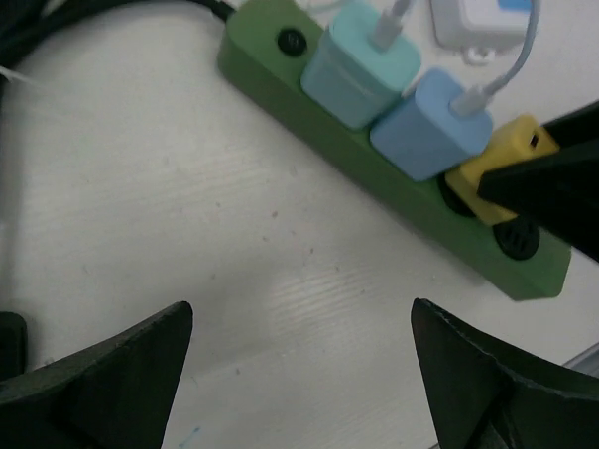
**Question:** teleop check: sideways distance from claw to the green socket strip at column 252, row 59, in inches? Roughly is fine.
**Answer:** left by 1 inch

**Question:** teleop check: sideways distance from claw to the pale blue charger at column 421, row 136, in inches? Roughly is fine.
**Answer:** right by 2 inches

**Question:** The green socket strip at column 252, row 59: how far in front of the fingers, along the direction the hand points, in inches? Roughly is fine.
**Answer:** 4 inches

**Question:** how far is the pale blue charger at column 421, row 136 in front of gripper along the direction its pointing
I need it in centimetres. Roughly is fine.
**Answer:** 7 centimetres

